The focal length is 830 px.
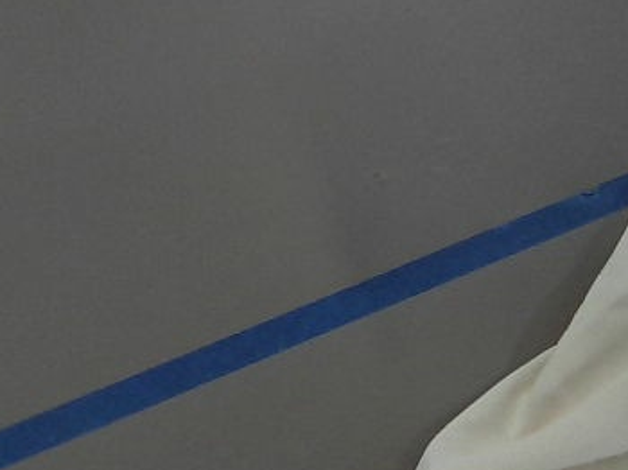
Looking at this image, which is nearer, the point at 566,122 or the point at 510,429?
the point at 510,429

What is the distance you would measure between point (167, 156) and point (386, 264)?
7.4 centimetres

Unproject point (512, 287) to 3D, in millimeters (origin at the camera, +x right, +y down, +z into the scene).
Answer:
(61, 16, 253)

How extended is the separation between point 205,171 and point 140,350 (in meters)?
0.06

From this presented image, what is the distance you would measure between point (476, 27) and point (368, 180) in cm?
6.4

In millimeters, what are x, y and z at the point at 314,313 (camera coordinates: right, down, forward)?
(0, 23, 249)

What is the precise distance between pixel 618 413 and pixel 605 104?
0.10 meters

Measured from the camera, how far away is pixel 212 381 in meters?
0.24

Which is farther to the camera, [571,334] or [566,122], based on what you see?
[566,122]

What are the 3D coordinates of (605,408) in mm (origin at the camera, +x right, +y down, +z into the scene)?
(83, 49, 235)

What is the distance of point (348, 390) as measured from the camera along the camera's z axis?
0.803ft

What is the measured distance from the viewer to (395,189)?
10.14 inches

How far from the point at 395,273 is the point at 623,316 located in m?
0.07

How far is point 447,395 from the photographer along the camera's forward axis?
24.6 cm

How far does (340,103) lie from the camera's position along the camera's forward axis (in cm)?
26.3

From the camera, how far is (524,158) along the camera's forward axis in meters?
0.26

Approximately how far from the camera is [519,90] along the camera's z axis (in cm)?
26.6

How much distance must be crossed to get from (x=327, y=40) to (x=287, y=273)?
7.7 cm

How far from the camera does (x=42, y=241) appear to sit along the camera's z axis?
250 millimetres

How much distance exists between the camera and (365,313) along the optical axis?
0.25 m
